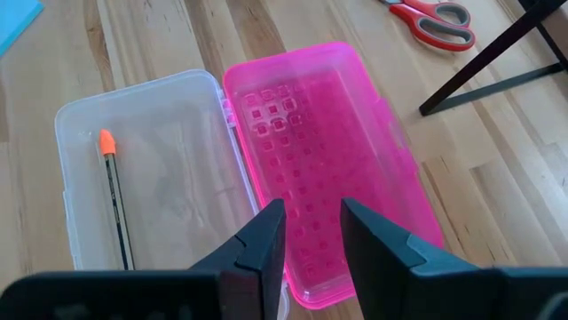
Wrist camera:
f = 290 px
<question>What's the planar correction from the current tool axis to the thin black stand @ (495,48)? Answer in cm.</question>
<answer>Right 13.8 centimeters, up 6.0 centimeters.</answer>
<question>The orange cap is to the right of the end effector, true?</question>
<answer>No.</answer>
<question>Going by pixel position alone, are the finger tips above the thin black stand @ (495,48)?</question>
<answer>No.</answer>
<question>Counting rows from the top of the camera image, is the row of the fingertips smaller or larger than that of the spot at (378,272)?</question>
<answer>Smaller.</answer>
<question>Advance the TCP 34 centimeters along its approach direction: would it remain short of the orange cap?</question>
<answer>No.</answer>
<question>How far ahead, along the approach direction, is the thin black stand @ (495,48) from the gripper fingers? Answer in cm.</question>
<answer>~12.6 centimeters.</answer>
